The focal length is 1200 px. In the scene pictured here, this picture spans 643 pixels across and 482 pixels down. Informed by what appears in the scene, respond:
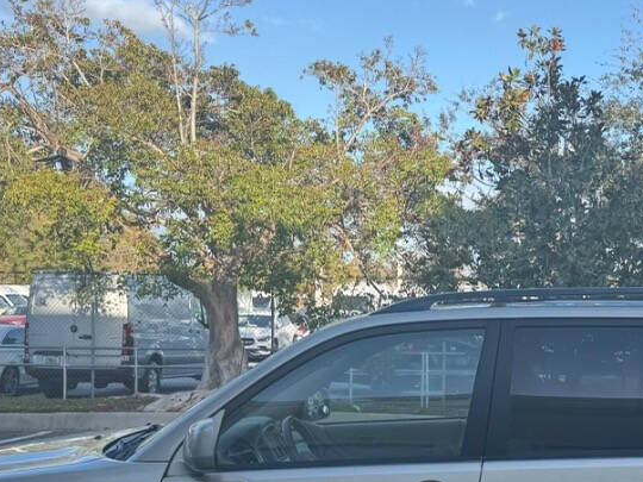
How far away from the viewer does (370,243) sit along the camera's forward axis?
17.7 m

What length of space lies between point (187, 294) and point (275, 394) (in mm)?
18991

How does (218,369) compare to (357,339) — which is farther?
(218,369)

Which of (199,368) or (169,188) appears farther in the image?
(199,368)

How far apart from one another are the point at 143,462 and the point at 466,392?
112 centimetres

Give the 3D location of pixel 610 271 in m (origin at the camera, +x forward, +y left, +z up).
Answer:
(14.96, -3.64, -0.38)

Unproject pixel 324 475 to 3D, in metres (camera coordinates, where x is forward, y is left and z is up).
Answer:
(3.98, -0.01, -0.78)

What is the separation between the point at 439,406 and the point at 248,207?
12.4m

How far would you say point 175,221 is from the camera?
56.6ft

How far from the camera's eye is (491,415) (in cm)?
401

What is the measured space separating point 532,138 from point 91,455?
11.8m

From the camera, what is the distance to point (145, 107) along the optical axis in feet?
57.7

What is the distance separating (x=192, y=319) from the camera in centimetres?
2284

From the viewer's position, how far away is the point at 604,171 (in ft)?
48.8

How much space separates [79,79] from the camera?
1993 centimetres

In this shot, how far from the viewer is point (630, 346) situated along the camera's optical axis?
402cm

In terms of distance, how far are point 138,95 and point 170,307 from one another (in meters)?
5.91

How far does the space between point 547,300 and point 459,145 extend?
46.6 feet

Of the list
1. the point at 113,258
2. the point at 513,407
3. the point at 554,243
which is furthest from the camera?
the point at 113,258

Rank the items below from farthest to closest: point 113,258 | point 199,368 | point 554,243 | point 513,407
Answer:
point 199,368
point 113,258
point 554,243
point 513,407

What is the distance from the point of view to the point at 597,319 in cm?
413

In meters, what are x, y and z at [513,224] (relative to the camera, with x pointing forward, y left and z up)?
(15.07, -2.41, 0.22)

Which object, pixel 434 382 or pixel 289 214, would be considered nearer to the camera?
pixel 434 382
